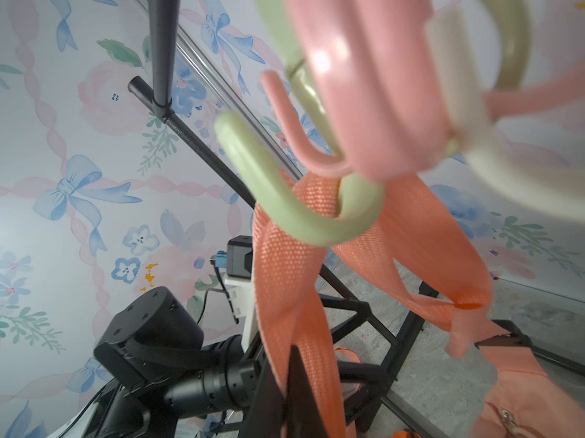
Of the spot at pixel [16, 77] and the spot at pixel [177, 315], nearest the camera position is the spot at pixel [177, 315].
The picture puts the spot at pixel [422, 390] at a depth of 0.435 meters.
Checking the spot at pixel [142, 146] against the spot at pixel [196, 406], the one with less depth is the spot at pixel [196, 406].
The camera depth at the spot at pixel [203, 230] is 0.668 meters.
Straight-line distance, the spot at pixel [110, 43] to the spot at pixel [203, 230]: 0.444 meters.
